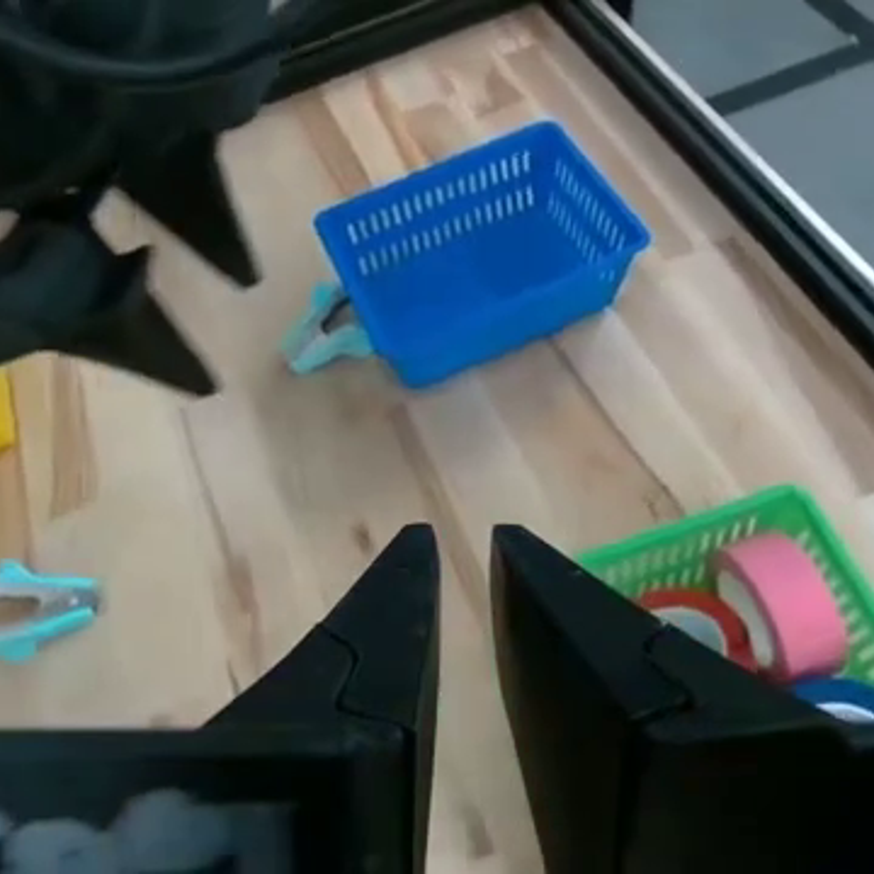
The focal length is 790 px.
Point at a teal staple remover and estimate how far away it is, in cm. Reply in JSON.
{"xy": [59, 598], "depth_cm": 41.1}
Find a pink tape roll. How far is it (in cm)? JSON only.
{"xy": [773, 586], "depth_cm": 30.1}
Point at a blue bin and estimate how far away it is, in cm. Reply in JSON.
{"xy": [481, 253], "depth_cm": 49.2}
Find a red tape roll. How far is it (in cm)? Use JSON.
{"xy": [707, 610], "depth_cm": 32.6}
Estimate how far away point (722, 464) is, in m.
0.40
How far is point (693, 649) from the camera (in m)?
0.07
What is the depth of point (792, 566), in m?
0.30
